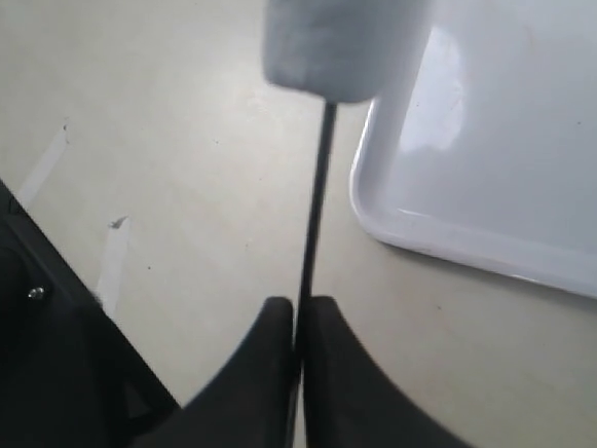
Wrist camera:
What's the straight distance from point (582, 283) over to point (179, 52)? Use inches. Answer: 11.4 in
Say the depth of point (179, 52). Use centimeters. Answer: 35.7 cm
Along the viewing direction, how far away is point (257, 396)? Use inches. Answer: 3.0 in
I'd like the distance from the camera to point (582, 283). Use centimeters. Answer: 21.2 cm
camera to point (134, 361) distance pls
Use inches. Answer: 12.8 in
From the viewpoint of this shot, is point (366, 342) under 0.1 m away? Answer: No
